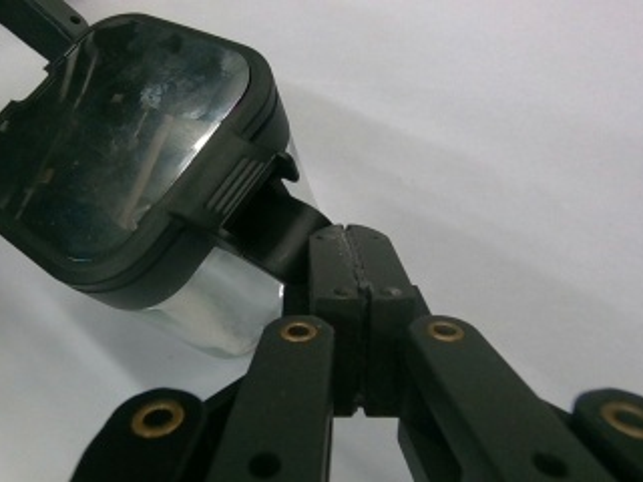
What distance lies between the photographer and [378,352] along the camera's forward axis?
0.078 metres

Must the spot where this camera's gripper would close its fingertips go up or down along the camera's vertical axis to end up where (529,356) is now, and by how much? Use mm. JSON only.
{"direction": "down", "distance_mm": 32}

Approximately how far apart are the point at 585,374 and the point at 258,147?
0.124 m

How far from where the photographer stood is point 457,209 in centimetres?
17.6

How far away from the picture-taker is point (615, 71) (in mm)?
188

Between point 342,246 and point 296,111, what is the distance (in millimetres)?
141

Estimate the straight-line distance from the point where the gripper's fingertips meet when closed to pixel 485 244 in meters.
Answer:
0.078

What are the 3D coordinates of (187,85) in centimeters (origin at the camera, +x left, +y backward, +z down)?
(3.3, -10.8, -3.9)

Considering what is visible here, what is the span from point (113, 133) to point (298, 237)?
56mm

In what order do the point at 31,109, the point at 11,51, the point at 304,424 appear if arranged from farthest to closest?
the point at 11,51 → the point at 31,109 → the point at 304,424

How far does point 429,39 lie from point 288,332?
0.653ft

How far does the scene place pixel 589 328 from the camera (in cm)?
14.6

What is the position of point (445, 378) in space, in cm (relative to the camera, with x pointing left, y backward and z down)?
(-1.7, -6.0, 1.9)

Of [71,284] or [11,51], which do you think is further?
[11,51]

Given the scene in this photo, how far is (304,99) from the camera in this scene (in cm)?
22.1

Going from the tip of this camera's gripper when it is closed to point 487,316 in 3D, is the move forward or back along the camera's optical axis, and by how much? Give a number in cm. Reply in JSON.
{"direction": "forward", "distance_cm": 4.2}

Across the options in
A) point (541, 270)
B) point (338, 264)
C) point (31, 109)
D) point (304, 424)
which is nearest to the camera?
point (304, 424)

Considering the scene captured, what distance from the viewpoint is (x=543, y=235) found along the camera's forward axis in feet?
0.534

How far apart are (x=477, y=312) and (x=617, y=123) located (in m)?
0.099

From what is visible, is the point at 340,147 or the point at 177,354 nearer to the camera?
the point at 177,354

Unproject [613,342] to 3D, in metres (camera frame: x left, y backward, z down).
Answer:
(-0.094, -0.142, 0.033)

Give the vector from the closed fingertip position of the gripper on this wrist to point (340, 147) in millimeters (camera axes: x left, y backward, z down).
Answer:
(-3, -89, -50)

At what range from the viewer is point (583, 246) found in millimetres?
158

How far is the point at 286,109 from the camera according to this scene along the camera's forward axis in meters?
0.220

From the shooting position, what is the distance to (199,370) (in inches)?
6.60

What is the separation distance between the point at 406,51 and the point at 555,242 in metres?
0.121

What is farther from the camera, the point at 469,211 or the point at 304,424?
the point at 469,211
